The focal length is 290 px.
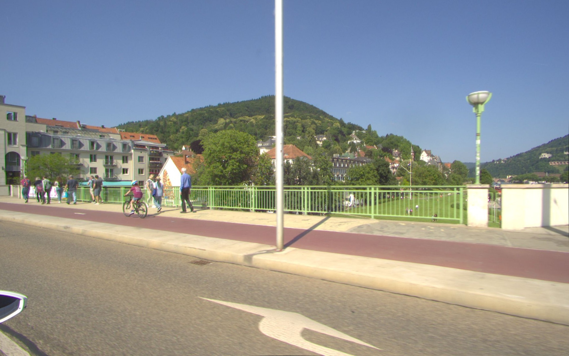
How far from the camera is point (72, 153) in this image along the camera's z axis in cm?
5428

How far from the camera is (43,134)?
56.7 meters

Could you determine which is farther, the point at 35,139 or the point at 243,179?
the point at 35,139

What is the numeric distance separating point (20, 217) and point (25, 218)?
65 centimetres

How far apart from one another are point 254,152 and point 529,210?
40.1 metres

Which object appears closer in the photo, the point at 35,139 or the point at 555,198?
the point at 555,198

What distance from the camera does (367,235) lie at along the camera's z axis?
6.91 meters

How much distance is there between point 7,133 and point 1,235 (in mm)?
58635

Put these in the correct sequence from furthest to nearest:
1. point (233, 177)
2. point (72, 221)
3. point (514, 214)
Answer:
1. point (233, 177)
2. point (72, 221)
3. point (514, 214)

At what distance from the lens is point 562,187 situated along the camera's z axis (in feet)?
25.1

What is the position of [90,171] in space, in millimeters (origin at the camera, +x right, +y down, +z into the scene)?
(-40811, -2488, 61139)

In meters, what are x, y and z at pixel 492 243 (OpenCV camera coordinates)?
(4.31, 1.19, 6.06)

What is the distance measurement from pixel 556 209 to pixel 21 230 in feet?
52.1

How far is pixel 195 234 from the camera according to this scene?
756cm

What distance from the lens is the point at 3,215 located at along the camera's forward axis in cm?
1266

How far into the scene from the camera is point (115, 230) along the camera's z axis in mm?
8224

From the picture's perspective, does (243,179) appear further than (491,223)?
Yes

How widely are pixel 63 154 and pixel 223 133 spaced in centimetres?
3764

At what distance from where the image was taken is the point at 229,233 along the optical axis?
7.66m

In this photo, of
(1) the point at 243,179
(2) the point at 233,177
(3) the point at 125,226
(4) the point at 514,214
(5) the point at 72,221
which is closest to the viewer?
(4) the point at 514,214

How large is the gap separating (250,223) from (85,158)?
6544cm

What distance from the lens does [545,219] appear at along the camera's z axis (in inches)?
298

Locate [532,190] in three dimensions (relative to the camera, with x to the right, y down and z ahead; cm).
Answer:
(635, 18, 746)
